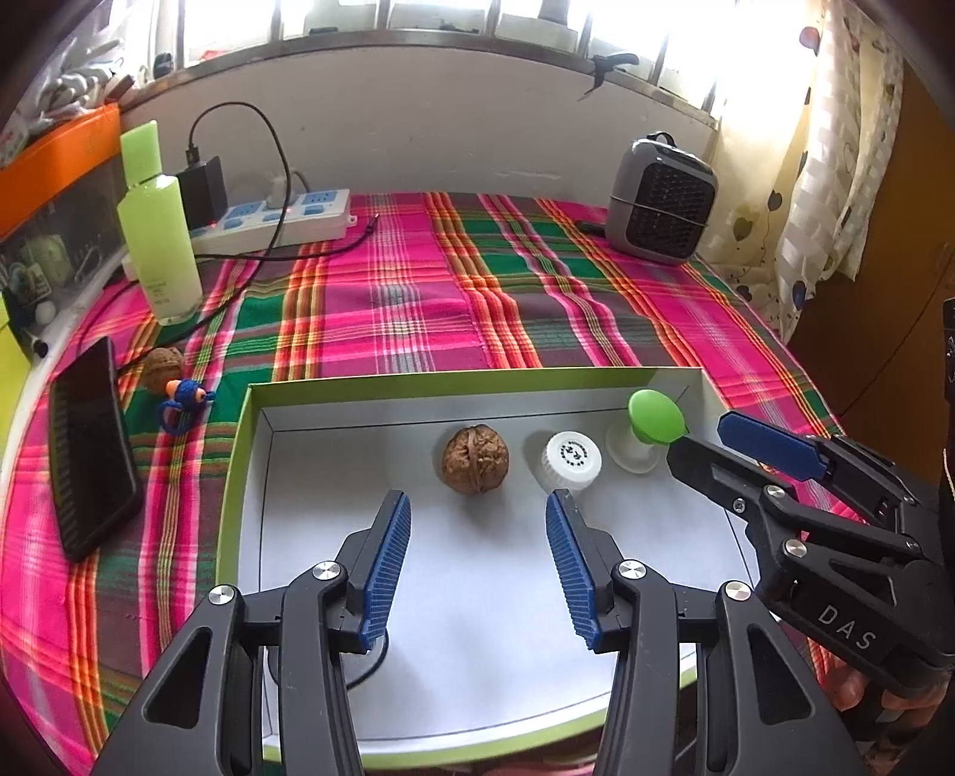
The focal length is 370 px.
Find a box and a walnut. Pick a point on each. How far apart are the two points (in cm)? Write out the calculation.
Box: pixel (489, 669), depth: about 11.5 cm
Walnut: pixel (476, 459), depth: about 14.6 cm
Difference across the image: about 7.9 cm
Depth difference = 14.6 - 11.5 = 3.1 cm
Total distance = sqrt(difference across the image^2 + depth difference^2) = sqrt(7.9^2 + 3.1^2) = 8.5 cm
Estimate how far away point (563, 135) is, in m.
0.423
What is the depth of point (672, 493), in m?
0.174
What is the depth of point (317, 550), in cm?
13.4
